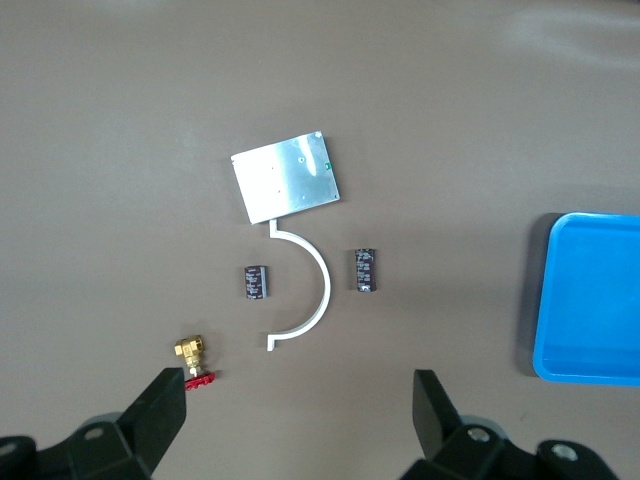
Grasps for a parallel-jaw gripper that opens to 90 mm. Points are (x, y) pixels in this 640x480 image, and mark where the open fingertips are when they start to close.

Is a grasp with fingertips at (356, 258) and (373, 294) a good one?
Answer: No

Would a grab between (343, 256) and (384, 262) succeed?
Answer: Yes

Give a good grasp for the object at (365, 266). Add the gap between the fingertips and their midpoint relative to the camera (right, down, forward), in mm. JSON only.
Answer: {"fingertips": [[348, 269], [378, 267]], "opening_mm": 46, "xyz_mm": [61, 36, 588]}

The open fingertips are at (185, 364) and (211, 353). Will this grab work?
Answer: Yes

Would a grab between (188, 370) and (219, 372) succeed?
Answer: Yes

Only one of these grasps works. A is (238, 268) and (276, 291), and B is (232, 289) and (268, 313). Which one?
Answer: A

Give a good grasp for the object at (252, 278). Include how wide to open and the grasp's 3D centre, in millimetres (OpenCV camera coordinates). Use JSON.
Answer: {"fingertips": [[240, 280], [273, 279]], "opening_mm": 49, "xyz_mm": [-100, 54, 587]}

